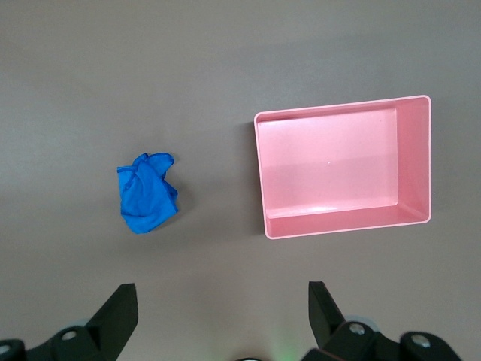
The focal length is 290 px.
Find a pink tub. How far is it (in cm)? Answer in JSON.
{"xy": [344, 167], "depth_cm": 63.2}
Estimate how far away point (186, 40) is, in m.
0.589
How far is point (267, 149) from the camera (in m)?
0.626
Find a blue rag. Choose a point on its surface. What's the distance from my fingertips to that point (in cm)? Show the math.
Where the fingertips would meet: pixel (223, 287), depth ≈ 16.4 cm
Blue rag: pixel (147, 197), depth ≈ 61.1 cm
Forward = object depth − fingertip depth = 61.1 − 16.4 = 44.7 cm
Right of the fingertips ≈ -18.8 cm
Down from the fingertips ≈ -2.7 cm
Total distance = √(forward² + right² + down²) = √(44.7² + (-18.8)² + (-2.7)²) = 48.6 cm
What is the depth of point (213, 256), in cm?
66.9
